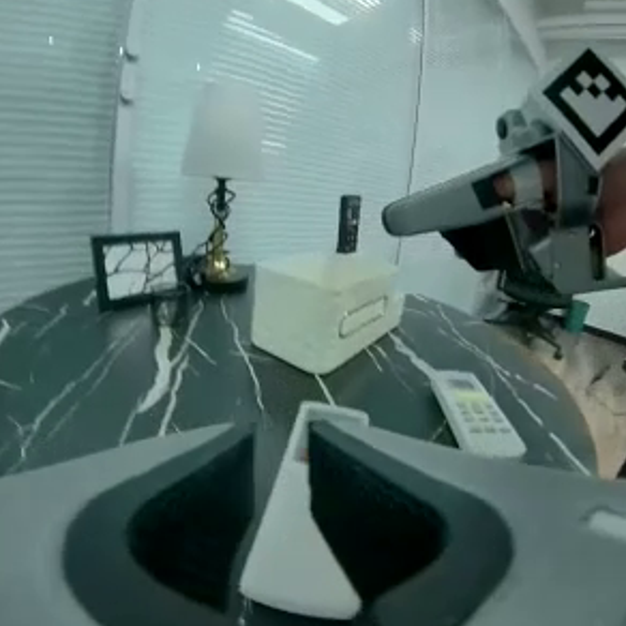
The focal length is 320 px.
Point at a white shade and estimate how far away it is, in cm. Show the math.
Position in the image: (228, 123)
Endpoints: (189, 129), (262, 129)
Size in pixels = 262 − 189 = 73 px
True size ≈ 12.7 cm
Depth = focal length × true size / size in pixels = 320 × 12.7 / 73 = 55.7 cm
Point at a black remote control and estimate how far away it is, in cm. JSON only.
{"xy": [346, 241], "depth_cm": 50.2}
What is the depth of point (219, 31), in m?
0.67
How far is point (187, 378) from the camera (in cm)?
31.2
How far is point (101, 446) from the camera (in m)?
0.20
